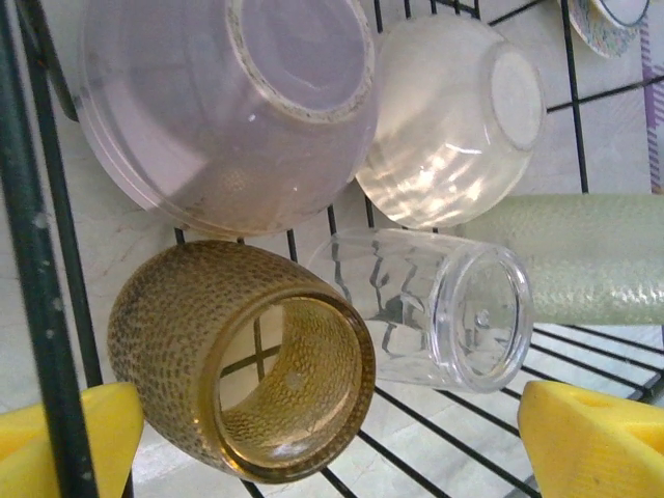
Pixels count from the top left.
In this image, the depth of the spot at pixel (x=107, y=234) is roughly 168 millimeters.
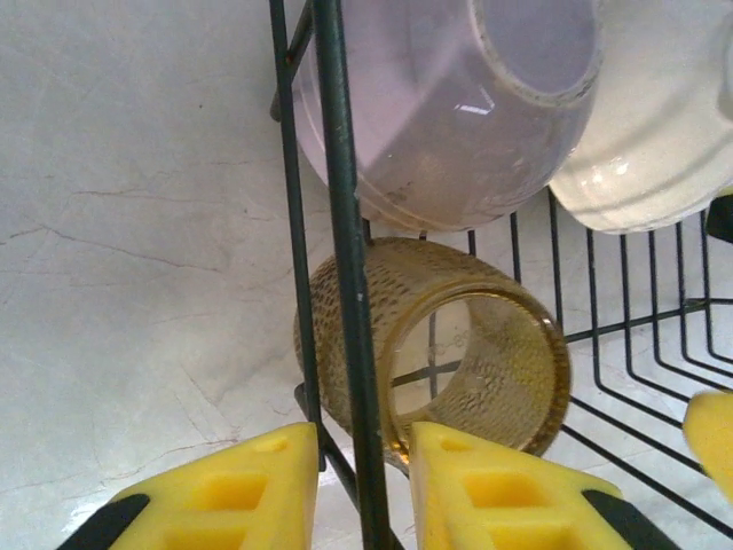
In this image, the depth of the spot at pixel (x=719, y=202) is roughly 147 millimeters.
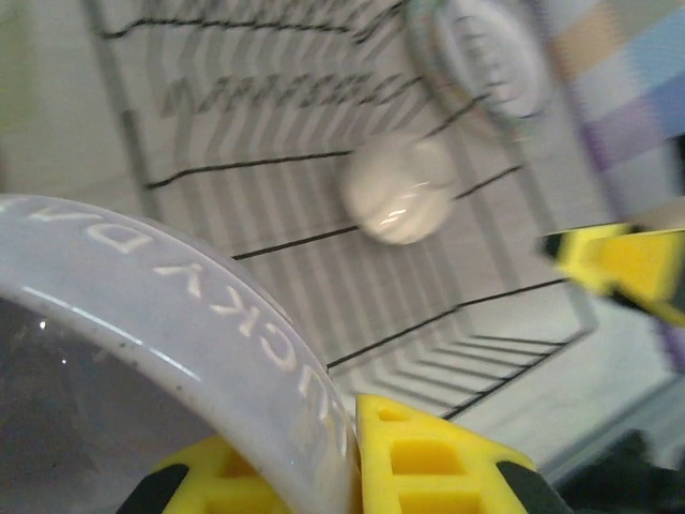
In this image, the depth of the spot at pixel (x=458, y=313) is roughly 463 millimeters.
